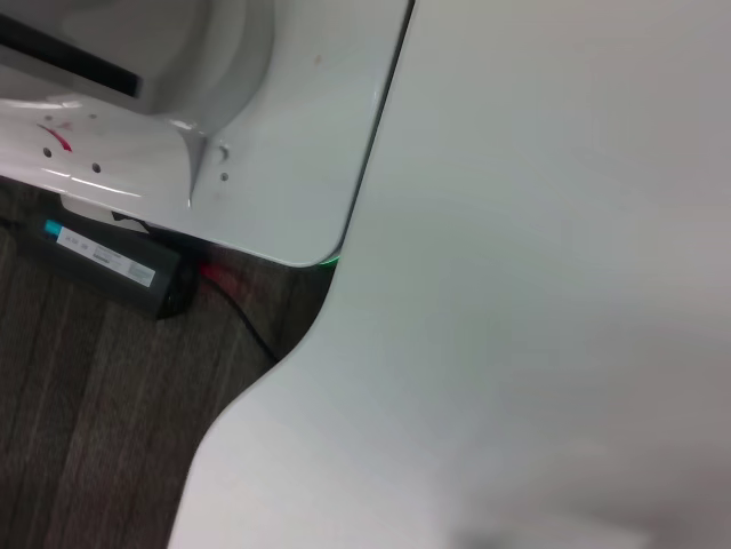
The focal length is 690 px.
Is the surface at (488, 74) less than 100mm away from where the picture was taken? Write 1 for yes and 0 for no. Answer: 0
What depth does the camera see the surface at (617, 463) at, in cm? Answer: 18.6cm
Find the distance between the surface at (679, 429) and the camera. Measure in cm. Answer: 18.3cm
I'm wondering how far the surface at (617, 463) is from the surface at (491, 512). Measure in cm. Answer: 3.6cm
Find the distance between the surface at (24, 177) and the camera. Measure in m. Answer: 0.745m
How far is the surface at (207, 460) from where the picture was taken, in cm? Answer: 20.4cm
